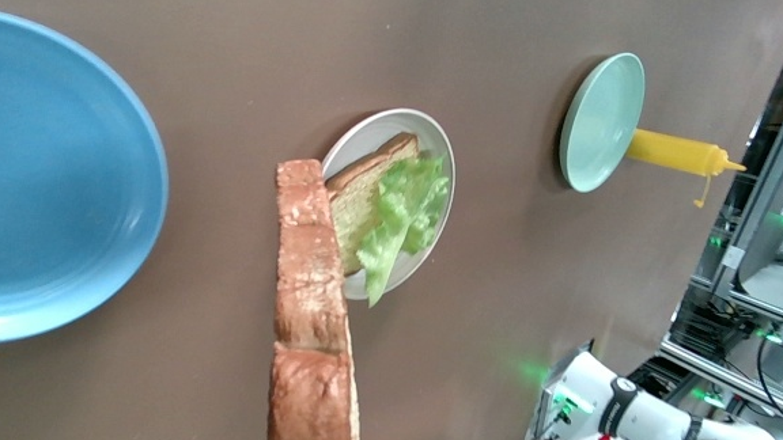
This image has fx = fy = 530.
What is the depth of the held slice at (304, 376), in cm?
12.1
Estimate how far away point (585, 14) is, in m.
0.65
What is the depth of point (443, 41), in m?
0.52
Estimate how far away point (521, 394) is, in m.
1.05
